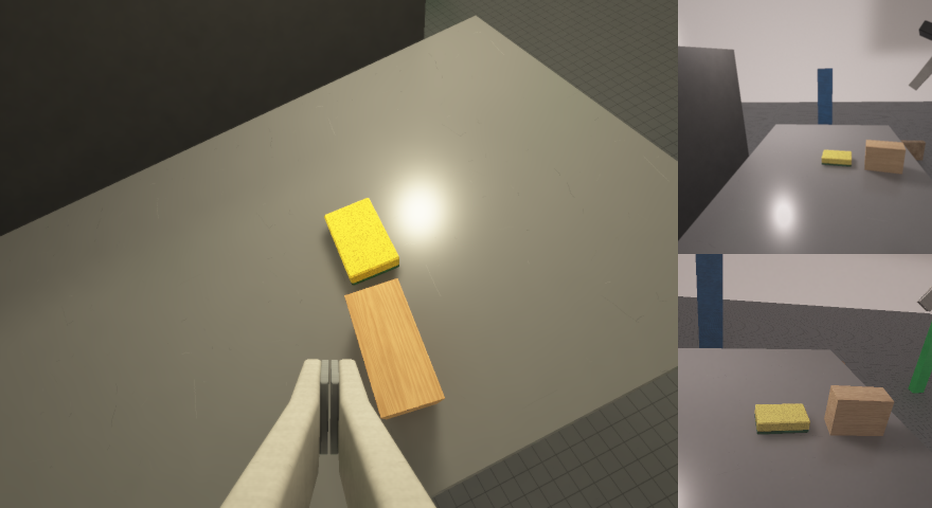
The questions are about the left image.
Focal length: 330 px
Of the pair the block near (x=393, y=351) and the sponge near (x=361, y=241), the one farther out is the sponge.
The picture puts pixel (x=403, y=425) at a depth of 332 mm.
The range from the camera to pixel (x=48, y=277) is 505 mm.
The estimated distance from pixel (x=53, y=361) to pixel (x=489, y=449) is 534 mm.
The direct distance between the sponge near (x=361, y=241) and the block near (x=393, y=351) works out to 154 mm.
